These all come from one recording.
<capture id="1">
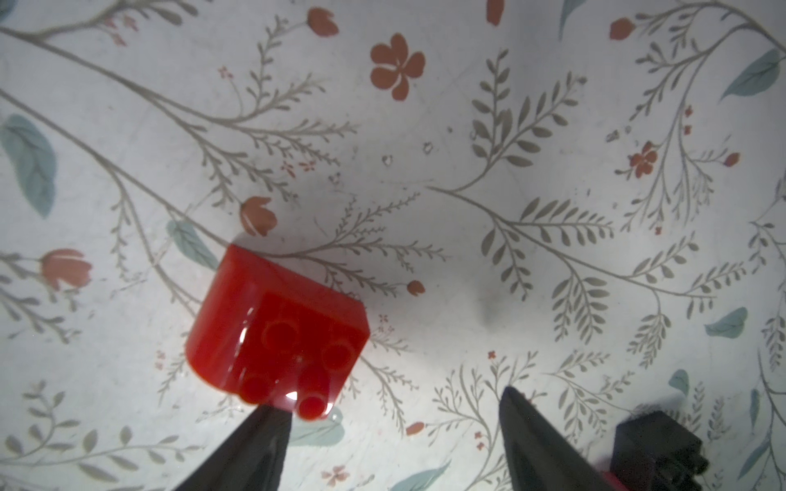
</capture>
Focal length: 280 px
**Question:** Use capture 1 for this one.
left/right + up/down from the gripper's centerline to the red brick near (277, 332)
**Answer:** left by 3.0 cm / up by 3.6 cm

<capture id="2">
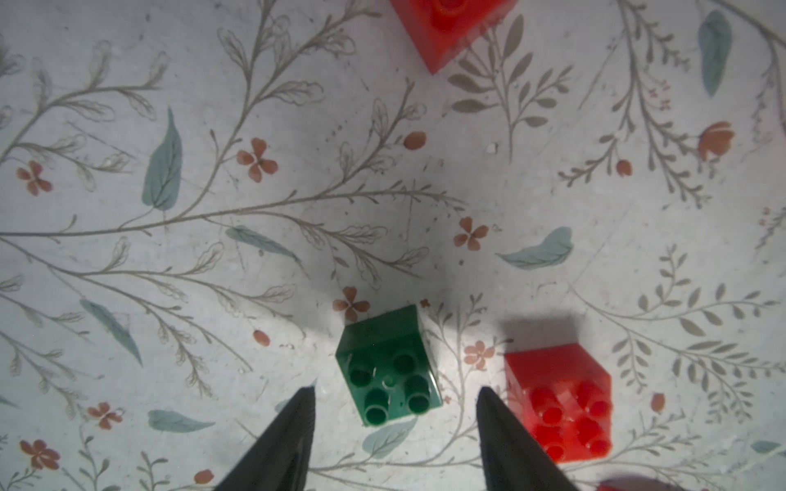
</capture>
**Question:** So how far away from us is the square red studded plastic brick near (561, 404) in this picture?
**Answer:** approx. 9.8 cm

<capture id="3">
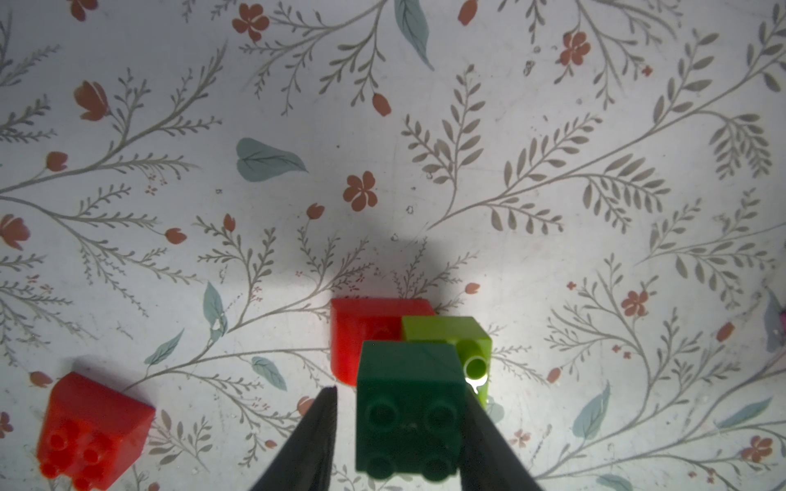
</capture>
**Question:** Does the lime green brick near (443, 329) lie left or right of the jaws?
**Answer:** right

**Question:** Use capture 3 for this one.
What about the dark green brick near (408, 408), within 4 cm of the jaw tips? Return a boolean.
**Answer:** true

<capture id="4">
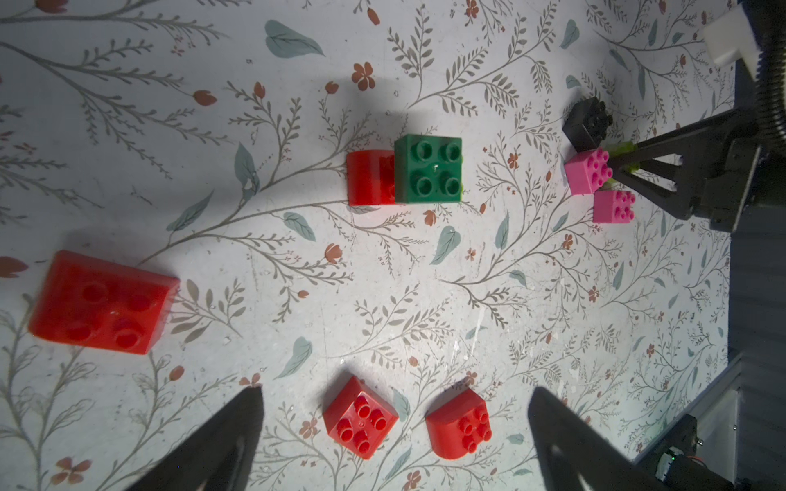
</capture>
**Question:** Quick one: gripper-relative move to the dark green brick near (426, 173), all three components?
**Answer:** right by 1.8 cm / up by 5.5 cm / forward by 7.9 cm

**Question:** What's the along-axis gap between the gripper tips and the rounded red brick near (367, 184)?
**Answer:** approx. 10.4 cm

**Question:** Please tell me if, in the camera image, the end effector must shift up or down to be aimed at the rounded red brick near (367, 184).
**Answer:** up

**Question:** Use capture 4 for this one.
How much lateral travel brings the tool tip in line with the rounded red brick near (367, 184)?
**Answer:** left by 1.5 cm

